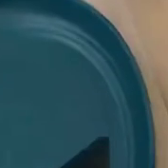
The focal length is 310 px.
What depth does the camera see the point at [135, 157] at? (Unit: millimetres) Around 139 millimetres.
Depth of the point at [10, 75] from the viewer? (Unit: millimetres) 191 millimetres, roughly.
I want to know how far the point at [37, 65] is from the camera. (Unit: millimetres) Its depth is about 183 millimetres.
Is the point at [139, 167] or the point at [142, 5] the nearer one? Closer: the point at [139, 167]
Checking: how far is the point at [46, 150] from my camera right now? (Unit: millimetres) Around 169 millimetres.
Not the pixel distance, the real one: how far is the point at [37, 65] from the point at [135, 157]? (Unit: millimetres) Straight line: 80 millimetres.
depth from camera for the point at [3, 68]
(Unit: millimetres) 194 millimetres or so.
